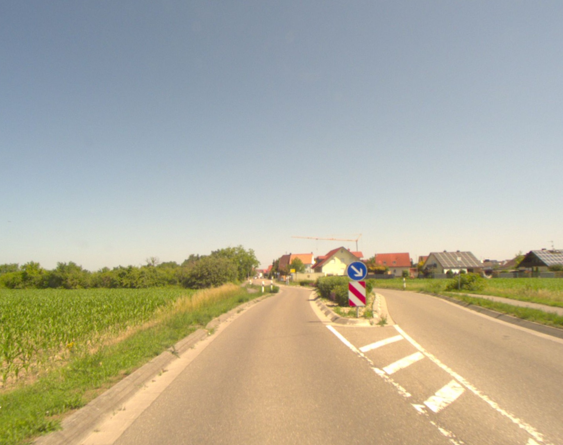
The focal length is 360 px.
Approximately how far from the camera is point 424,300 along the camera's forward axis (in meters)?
21.2

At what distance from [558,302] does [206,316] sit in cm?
1798

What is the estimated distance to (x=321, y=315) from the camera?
44.9 feet

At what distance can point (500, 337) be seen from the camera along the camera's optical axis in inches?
352

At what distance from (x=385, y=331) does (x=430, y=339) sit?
141cm

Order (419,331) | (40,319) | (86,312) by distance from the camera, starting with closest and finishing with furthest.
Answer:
(419,331), (40,319), (86,312)

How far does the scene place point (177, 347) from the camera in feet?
25.0

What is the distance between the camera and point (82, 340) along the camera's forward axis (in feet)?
33.0

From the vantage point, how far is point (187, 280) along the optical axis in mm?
72209

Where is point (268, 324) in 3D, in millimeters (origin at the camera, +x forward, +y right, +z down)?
(11683, -468, 3438)

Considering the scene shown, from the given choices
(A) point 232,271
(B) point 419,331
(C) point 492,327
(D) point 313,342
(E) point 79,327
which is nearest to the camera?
(D) point 313,342

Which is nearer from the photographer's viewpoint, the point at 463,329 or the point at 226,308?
the point at 463,329

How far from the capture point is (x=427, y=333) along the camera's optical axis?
30.5 ft

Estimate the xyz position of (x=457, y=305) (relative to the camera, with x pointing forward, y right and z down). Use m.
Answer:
(17.81, 8.64, 4.11)

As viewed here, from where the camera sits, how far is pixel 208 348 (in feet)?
26.8

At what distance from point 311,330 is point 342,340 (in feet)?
6.16

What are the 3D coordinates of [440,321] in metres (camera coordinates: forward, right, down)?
(11.96, 5.32, 3.31)

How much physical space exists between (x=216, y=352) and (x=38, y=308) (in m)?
18.3

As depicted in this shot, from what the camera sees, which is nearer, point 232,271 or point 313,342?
point 313,342

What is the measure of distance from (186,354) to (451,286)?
32.1 meters

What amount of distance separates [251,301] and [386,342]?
46.5 feet

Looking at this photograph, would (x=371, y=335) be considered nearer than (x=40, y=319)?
Yes

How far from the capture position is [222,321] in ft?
40.9
